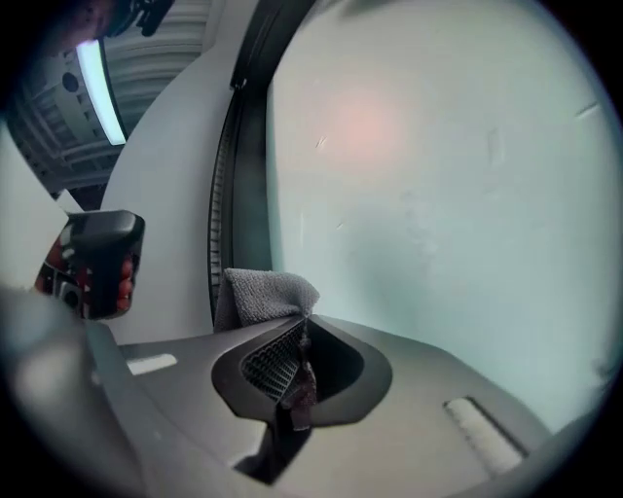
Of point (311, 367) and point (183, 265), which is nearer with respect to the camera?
point (311, 367)

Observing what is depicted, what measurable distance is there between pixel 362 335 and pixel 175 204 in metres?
0.389

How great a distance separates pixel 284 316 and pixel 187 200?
338 millimetres

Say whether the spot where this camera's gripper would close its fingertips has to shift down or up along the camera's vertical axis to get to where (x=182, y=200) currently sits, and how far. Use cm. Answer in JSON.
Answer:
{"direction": "up", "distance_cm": 15.3}

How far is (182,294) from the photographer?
22.6 centimetres

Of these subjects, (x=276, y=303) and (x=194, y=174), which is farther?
(x=194, y=174)

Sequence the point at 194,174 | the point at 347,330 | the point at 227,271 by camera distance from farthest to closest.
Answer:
the point at 194,174 → the point at 227,271 → the point at 347,330

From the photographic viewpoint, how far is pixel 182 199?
0.258 m

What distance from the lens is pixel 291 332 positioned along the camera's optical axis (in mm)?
88

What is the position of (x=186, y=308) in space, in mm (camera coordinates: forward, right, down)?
(224, -240, 123)

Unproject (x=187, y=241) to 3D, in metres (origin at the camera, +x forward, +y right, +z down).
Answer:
(0.254, -0.253, -0.009)

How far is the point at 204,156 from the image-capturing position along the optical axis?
30.6cm

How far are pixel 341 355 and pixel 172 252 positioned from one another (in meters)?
0.333

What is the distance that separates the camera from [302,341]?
9.6 cm

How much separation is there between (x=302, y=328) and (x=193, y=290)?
0.272m

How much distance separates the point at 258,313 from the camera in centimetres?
9.6

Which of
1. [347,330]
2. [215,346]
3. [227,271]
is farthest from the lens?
[227,271]

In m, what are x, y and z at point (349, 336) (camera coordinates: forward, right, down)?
(0.073, 0.023, 0.050)

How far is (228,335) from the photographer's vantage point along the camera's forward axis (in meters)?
0.068

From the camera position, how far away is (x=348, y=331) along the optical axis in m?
0.078

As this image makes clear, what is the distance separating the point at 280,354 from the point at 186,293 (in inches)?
10.73

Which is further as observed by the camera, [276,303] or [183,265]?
[183,265]

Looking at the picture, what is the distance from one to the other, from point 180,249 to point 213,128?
14.68 inches

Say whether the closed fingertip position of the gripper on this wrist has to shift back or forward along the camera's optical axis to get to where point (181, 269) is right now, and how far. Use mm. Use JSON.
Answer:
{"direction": "forward", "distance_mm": 129}

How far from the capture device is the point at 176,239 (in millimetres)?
239

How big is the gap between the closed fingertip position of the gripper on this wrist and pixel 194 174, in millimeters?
396

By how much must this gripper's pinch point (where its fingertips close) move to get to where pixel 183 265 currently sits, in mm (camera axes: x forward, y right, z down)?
(133, -244, -15)
